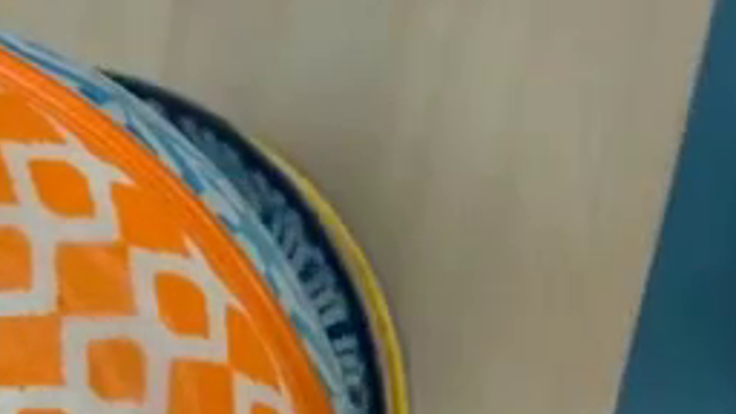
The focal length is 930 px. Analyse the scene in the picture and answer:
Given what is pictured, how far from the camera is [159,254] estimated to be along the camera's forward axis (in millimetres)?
131

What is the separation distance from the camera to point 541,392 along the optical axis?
8.34 inches

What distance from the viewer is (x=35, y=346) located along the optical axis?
0.140 m

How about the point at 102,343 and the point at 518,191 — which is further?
the point at 518,191

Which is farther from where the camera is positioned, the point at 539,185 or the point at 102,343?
the point at 539,185

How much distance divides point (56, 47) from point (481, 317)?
0.123 m

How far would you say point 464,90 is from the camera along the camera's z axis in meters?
0.218

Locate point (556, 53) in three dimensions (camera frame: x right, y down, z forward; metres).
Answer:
(0.040, -0.033, 0.215)

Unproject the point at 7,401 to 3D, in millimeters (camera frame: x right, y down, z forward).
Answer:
(-58, 31, 141)

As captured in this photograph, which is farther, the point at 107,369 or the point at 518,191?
the point at 518,191

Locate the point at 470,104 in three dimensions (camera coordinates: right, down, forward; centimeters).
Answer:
(2.2, -2.2, 21.7)

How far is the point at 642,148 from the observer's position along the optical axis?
212 mm

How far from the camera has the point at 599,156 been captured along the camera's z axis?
0.699 ft

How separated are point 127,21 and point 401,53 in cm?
6.7

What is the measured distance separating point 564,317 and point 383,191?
50mm

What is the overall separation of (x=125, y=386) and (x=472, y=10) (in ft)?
0.400

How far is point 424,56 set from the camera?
0.219 metres

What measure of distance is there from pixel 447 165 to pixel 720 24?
199mm

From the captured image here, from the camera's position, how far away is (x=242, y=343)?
0.128m

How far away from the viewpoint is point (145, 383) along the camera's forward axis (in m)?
0.138

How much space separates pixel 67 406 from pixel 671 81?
144 millimetres
